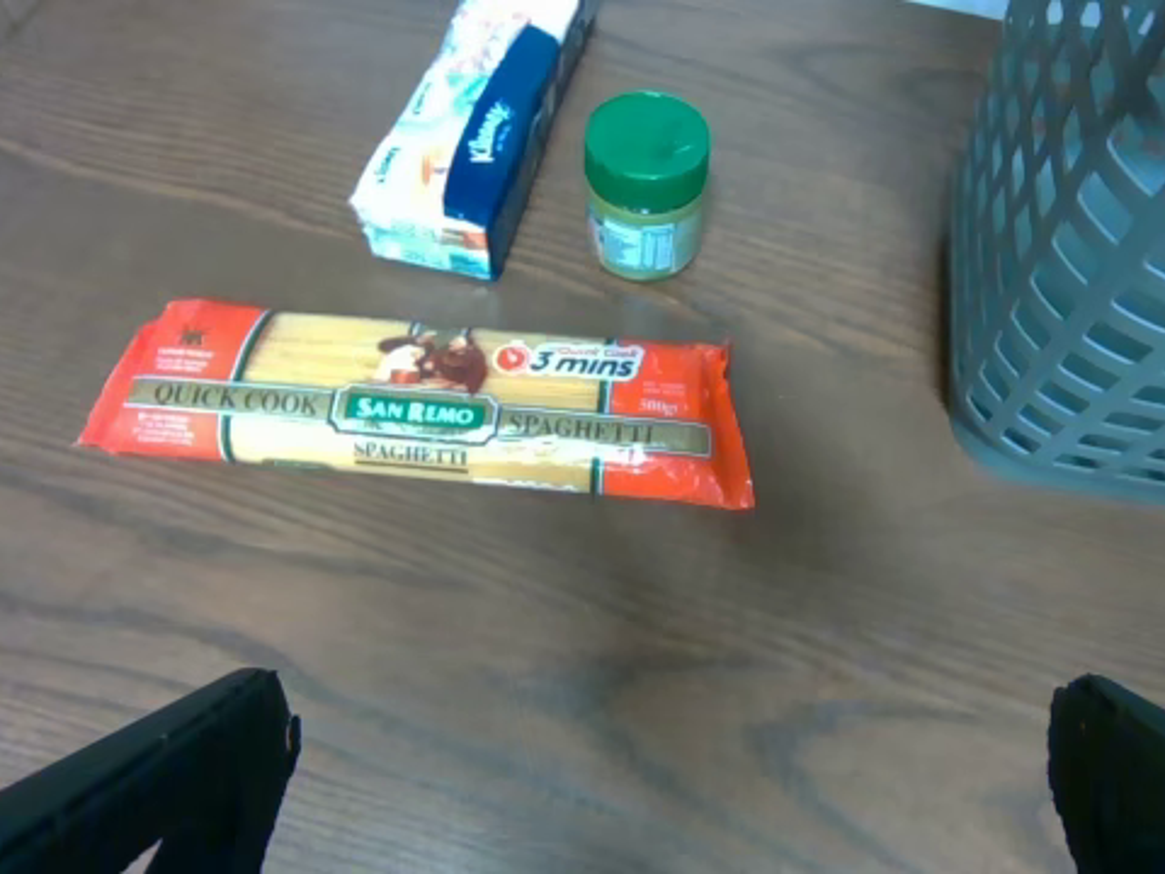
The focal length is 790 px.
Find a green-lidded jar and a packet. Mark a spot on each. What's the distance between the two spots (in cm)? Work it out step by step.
Green-lidded jar: at (649, 134), depth ~ 40.2 cm
Packet: at (243, 384), depth ~ 38.2 cm
Gap across the image ~ 23.6 cm
Depth gap = 40.2 - 38.2 = 2.0 cm
Straight-line distance = sqrt(gap across the image**2 + depth gap**2) = sqrt(23.6**2 + 2.0**2) = 23.7 cm
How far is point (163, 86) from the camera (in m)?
0.519
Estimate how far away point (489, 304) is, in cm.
45.1
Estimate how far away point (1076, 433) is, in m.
0.347
